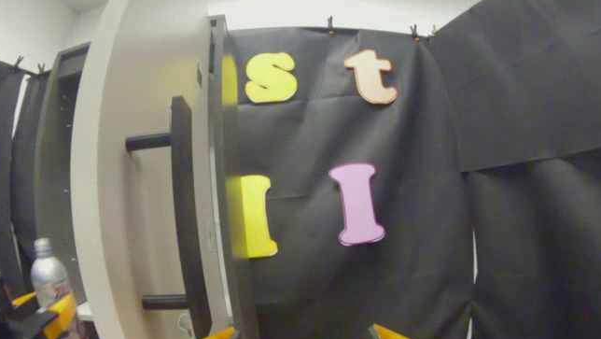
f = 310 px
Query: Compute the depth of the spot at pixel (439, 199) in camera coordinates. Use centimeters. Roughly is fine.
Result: 89 centimeters
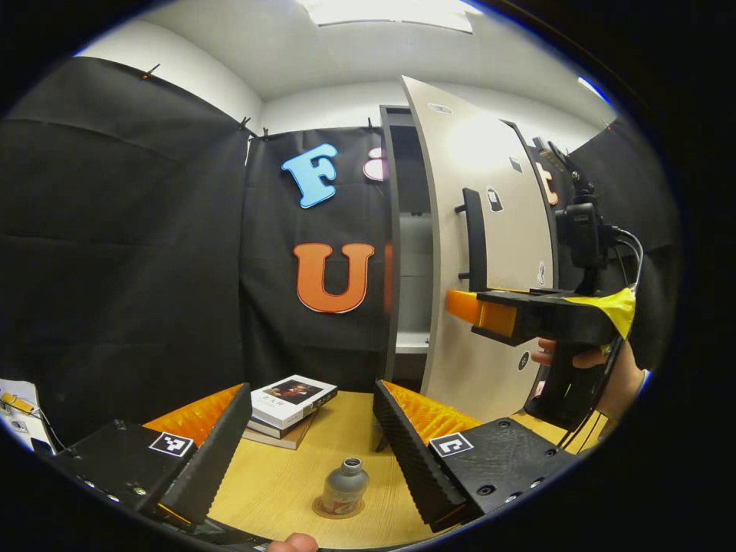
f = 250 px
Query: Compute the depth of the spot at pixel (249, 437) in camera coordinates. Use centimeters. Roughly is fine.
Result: 42 centimeters
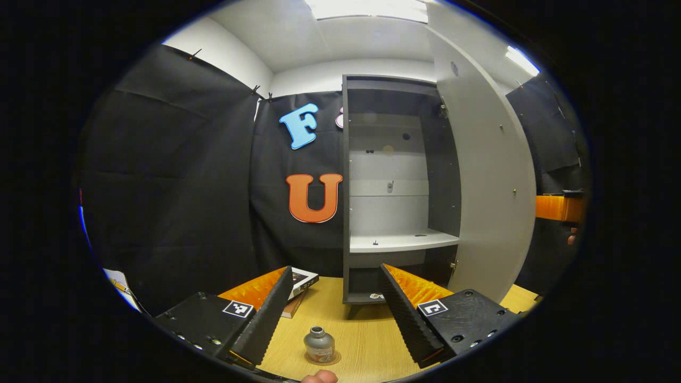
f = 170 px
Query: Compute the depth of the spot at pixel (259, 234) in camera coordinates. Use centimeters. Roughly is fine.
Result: 89 centimeters
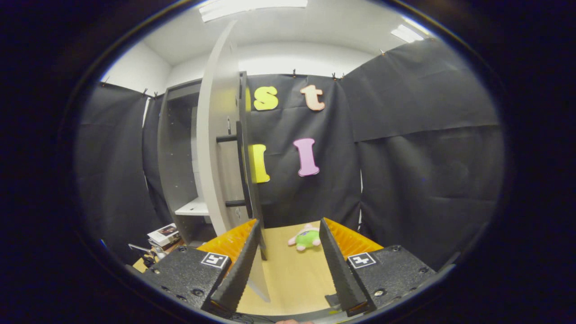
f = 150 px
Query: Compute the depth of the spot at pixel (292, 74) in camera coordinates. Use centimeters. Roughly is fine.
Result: 99 centimeters
